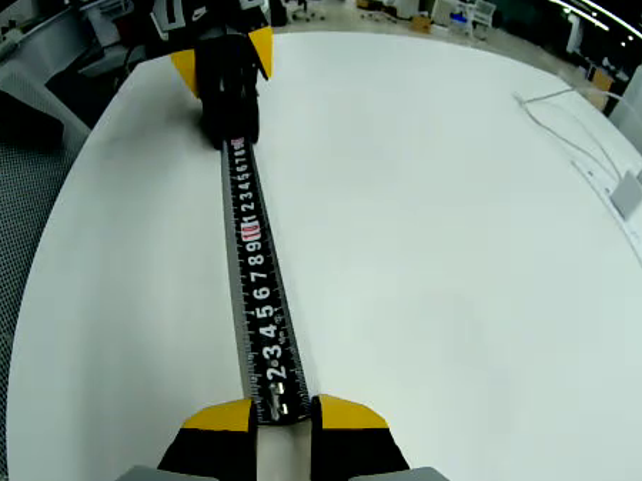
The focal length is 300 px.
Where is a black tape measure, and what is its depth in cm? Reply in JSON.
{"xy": [264, 331], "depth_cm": 13.5}
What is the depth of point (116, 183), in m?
0.220
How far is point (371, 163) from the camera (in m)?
0.217
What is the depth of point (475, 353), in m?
0.129
